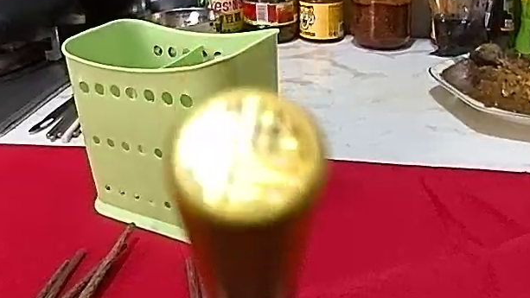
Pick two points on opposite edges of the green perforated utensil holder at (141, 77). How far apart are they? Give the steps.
Real size ~ 15.6 cm
Edges: (155, 230), (173, 29)
Apparent size = sqrt((173 - 155)**2 + (230 - 29)**2) = 202 px
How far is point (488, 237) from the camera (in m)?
0.356
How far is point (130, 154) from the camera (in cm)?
36.4
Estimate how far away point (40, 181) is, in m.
0.459
